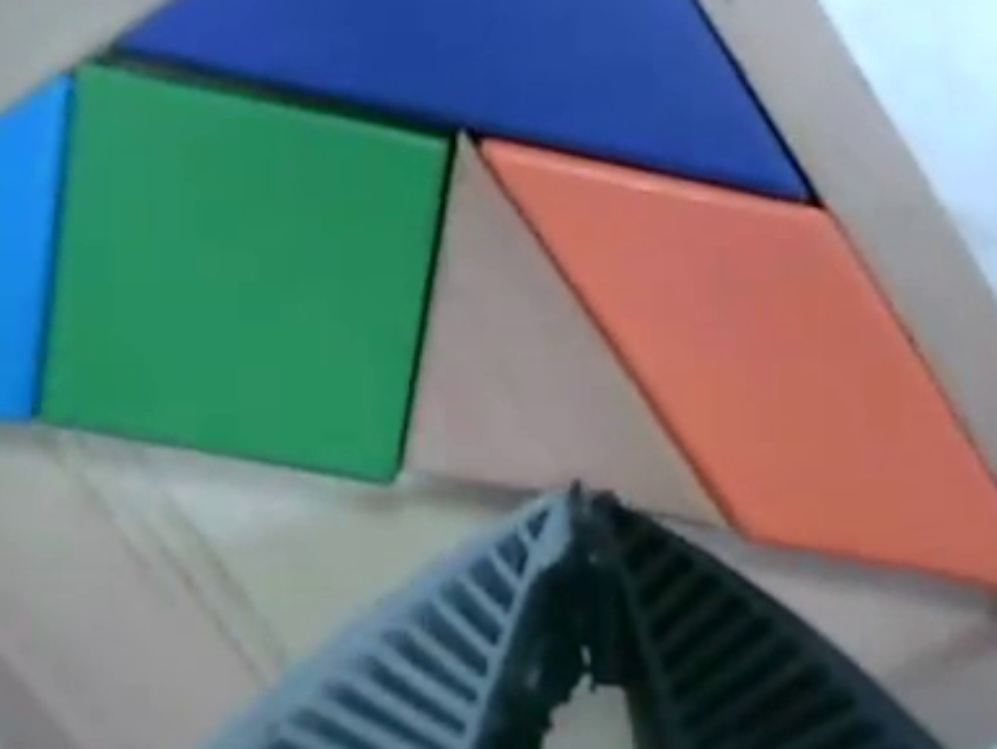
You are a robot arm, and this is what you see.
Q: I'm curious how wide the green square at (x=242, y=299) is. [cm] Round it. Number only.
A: 4
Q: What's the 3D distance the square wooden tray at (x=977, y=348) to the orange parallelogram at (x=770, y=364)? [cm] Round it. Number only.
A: 2
